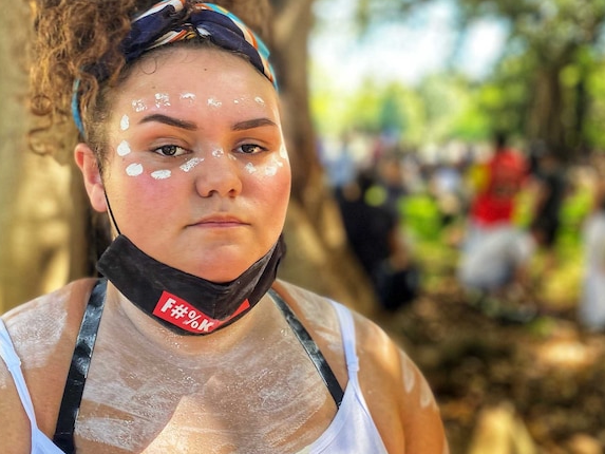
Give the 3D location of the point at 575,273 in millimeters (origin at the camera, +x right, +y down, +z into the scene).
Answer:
(3726, 638, 10416)

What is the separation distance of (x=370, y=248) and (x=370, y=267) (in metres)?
0.17

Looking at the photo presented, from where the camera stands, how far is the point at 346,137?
40.0ft

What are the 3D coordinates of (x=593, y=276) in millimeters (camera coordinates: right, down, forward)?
(2827, 475, 7429)

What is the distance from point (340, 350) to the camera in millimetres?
1581

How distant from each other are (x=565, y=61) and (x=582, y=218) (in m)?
3.33

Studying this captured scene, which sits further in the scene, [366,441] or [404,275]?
[404,275]

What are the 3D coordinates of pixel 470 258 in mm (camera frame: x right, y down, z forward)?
(1774, 328, 8006)

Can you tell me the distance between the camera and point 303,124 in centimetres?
412

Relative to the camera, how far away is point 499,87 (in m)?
19.7

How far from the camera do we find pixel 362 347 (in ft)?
5.26

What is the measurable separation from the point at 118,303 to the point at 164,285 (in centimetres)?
17

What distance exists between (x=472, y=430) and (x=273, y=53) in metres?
2.39

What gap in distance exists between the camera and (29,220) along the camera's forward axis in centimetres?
248

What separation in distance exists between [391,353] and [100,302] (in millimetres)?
638

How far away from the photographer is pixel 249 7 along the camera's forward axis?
1794 mm

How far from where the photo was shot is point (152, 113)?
51.8 inches

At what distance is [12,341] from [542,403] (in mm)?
4979

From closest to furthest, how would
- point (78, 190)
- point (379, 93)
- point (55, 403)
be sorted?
point (55, 403)
point (78, 190)
point (379, 93)

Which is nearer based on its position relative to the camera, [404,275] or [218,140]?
[218,140]

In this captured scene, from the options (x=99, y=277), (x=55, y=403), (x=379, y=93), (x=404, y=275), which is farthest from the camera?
(x=379, y=93)

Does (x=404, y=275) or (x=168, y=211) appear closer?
(x=168, y=211)

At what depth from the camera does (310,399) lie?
1.46m
